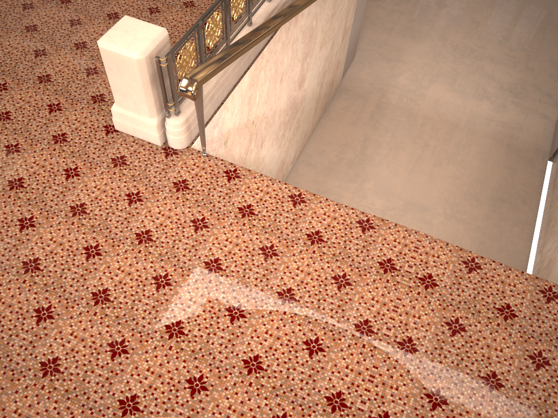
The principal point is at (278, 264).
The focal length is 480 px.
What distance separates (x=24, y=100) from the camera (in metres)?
4.16

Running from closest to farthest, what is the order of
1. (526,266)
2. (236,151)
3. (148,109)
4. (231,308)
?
(231,308)
(148,109)
(236,151)
(526,266)

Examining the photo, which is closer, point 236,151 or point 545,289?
point 545,289

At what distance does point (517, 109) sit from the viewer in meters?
8.91

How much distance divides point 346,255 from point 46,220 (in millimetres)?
2223

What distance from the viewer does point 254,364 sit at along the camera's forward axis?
3056 millimetres

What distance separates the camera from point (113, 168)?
3821mm

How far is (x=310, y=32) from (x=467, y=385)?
4.72 metres

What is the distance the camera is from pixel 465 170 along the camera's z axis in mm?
8053

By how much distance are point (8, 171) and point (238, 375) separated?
2.45 metres

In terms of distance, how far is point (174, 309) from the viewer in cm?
322

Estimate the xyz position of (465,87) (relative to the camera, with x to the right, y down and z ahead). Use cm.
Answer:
(355, -337, 916)

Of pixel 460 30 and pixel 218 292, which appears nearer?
pixel 218 292

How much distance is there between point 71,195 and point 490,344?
3.21 metres

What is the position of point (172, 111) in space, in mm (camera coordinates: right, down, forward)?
(-849, -1214, 3825)

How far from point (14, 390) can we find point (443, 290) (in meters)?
2.87

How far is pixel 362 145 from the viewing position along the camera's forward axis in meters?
8.23

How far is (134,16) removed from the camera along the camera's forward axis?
4853mm

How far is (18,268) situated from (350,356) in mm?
2344

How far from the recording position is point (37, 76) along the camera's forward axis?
4325 mm

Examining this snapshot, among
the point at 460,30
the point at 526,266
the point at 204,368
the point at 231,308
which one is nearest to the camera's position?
the point at 204,368

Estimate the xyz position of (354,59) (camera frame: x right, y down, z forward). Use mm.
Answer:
(1479, -4012, 9410)

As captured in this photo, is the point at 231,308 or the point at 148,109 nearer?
the point at 231,308
